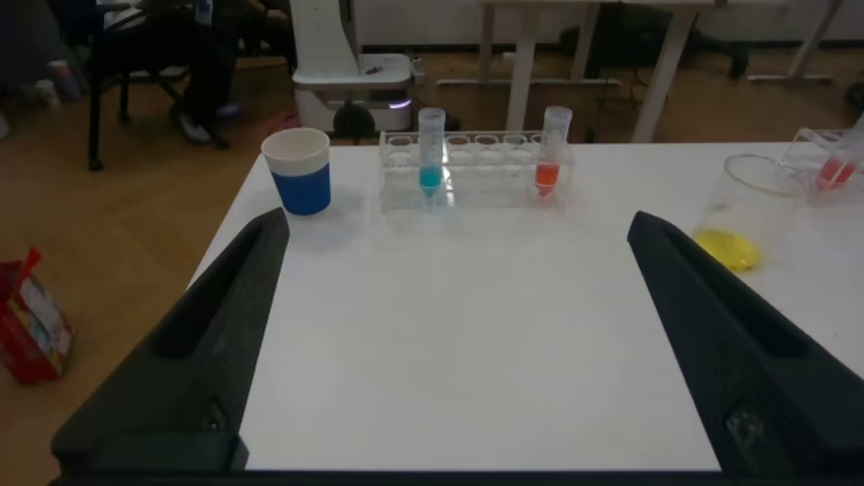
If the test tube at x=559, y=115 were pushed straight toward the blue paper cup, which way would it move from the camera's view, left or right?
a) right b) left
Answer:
b)
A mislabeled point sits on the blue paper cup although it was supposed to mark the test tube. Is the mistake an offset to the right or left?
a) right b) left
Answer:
b)
